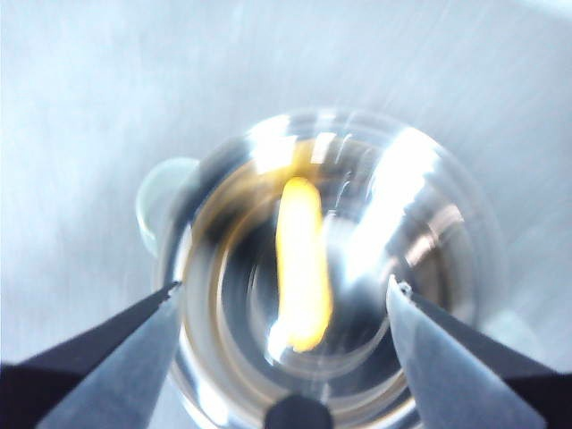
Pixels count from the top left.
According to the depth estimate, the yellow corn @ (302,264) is 32.7 centimetres from the camera.
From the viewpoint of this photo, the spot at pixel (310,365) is 34.2 centimetres away.
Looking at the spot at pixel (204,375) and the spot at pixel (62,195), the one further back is the spot at pixel (62,195).
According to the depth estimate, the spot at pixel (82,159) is 48.2 centimetres from the camera.
